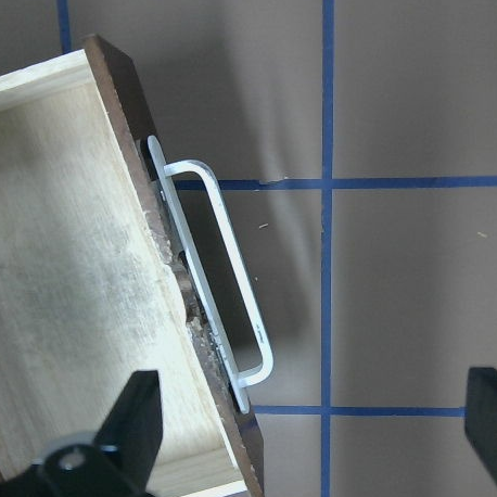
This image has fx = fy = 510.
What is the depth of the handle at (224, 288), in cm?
35.6
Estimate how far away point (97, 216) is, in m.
0.37
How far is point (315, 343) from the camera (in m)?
0.51
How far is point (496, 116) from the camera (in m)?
0.45
